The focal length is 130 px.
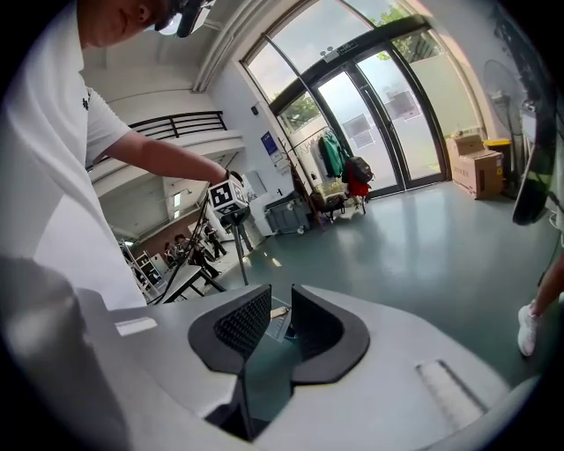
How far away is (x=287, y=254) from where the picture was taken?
2038 mm

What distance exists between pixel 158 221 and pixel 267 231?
4707 mm

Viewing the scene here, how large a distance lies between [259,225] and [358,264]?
8.666ft

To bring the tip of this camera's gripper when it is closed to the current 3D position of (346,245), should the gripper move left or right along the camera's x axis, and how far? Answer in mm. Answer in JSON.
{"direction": "right", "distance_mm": 776}

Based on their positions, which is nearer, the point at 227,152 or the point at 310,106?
the point at 310,106

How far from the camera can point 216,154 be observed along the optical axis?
2604 mm

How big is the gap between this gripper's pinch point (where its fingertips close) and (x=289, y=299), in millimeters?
1278

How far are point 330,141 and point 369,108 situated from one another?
0.911 m

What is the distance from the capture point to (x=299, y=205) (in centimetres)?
239.2

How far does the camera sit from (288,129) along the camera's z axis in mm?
2490

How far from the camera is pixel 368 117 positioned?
5.172ft

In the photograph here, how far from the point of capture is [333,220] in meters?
2.299

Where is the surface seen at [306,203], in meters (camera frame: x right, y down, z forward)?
(0.454, -0.332, 2.475)

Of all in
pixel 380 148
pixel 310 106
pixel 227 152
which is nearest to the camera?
pixel 380 148

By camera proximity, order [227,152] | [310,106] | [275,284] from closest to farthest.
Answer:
[275,284]
[310,106]
[227,152]

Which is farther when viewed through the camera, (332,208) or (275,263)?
(332,208)

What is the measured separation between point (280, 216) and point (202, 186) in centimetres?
367.9

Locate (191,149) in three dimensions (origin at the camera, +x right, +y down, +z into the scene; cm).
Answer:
(-176.6, -141.3, 213.3)

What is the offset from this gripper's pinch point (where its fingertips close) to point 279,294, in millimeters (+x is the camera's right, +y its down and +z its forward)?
(-17, 714, 1191)

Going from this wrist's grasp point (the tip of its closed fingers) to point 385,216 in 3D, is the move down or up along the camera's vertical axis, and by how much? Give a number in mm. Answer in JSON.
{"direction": "up", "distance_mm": 124}

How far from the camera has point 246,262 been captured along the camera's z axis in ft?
8.414

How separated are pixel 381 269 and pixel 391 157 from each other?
1868 mm

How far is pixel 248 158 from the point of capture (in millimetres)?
3136

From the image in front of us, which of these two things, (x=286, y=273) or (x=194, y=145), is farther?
(x=194, y=145)

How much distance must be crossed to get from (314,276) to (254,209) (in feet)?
7.649

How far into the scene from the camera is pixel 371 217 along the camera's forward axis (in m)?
1.722

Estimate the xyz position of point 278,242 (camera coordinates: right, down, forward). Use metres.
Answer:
(-0.083, 0.434, 2.710)
